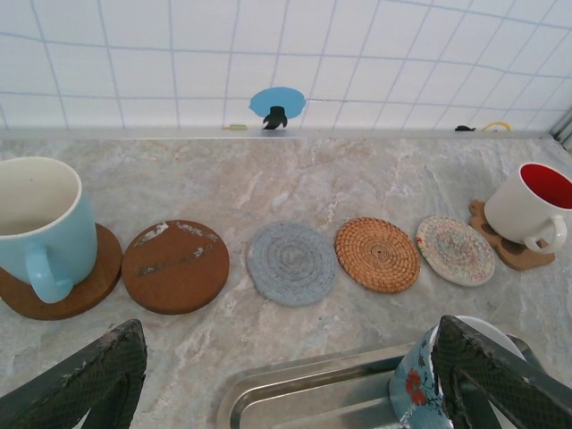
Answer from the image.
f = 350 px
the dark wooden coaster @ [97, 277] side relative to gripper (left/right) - left
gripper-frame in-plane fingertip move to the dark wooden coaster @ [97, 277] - 0.186 m left, then 0.137 m down
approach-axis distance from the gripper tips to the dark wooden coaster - 0.205 m
